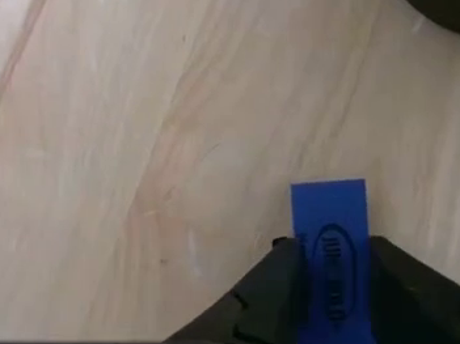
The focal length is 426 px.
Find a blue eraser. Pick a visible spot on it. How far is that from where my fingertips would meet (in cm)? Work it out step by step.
Where the fingertips would meet: at (330, 255), depth: about 10.9 cm
Blue eraser: at (329, 228), depth: about 9.3 cm
Forward = object depth - fingertip depth = 9.3 - 10.9 = -1.6 cm
Right of the fingertips: about -0.2 cm
Down from the fingertips: about -0.9 cm
Total distance = sqrt(forward^2 + right^2 + down^2) = sqrt((-1.6)^2 + (-0.2)^2 + (-0.9)^2) = 1.8 cm
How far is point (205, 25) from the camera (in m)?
0.099
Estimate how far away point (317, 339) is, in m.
0.092
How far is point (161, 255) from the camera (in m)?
0.096
